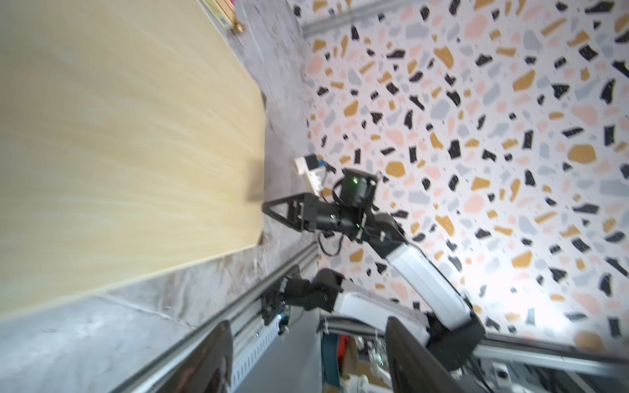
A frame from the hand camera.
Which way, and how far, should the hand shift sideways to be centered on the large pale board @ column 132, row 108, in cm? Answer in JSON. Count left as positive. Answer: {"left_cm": 19.0}
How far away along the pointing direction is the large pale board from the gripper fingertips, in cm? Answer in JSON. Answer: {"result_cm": 18.8}
